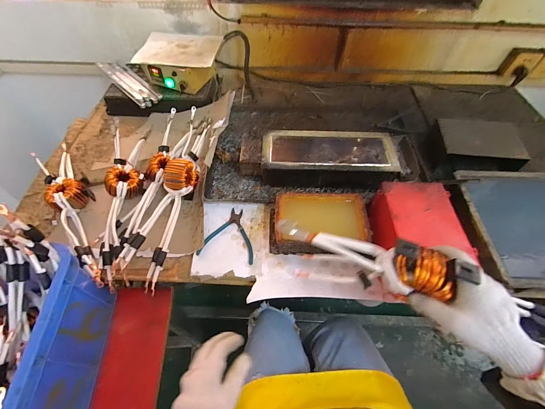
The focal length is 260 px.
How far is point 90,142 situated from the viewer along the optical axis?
0.840 meters

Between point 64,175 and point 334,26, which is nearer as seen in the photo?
point 64,175

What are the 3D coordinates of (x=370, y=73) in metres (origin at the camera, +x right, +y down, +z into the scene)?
(0.389, -0.518, 1.036)

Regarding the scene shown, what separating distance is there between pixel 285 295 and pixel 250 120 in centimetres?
58.9

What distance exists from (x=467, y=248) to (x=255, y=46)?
92.9cm

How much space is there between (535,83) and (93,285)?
6.054 feet

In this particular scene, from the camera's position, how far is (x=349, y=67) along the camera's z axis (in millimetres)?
1018

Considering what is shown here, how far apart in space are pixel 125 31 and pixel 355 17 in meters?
0.824

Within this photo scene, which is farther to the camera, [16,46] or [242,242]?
[16,46]

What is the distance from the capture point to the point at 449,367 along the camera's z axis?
1195 mm

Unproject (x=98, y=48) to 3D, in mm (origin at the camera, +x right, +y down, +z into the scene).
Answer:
(-669, -600, 1002)

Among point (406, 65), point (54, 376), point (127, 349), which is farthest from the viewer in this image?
point (406, 65)

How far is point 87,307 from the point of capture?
52.4cm

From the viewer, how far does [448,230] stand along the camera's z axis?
1.640 feet

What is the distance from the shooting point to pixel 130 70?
0.962m

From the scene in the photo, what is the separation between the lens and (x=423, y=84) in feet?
3.473

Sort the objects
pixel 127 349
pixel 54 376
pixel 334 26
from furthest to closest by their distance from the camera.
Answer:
pixel 334 26 > pixel 127 349 > pixel 54 376

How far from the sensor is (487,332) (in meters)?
0.300

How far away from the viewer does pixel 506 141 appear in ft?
2.334

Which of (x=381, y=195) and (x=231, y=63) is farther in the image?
(x=231, y=63)

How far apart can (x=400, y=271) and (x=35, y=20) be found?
4.609 ft

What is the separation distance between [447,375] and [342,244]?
1.260 meters

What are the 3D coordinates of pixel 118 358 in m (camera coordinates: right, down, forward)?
(-0.321, 0.322, 0.546)
